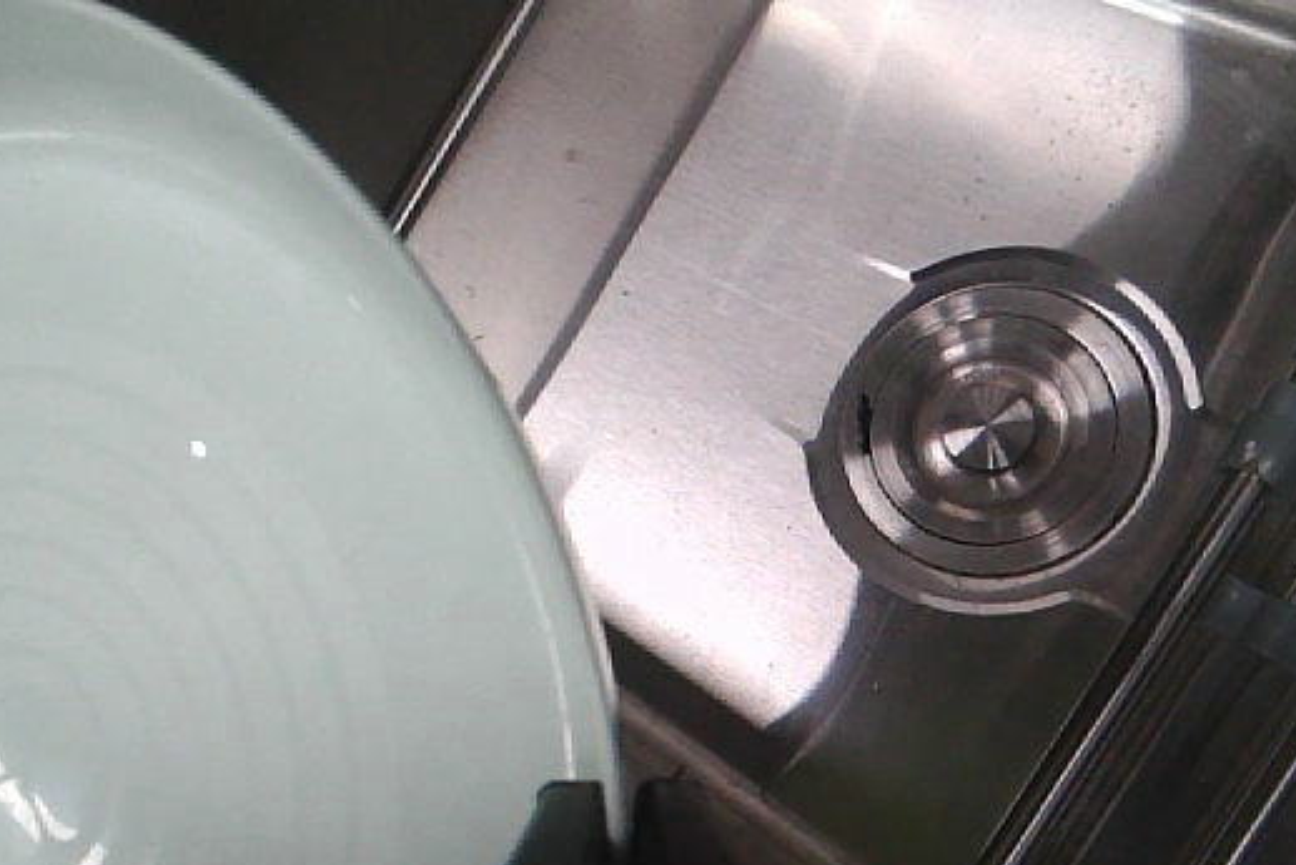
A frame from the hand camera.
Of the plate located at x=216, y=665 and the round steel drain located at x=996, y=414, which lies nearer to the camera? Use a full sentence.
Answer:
From the camera's viewpoint, the closer of the plate located at x=216, y=665 and the round steel drain located at x=996, y=414 is the plate.
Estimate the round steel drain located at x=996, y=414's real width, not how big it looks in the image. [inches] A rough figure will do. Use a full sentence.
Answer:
The round steel drain located at x=996, y=414 has a width of 4 in.
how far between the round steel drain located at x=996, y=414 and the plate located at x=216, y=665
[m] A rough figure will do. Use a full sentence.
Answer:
A string stretched from the round steel drain located at x=996, y=414 to the plate located at x=216, y=665 would measure 0.36 m.
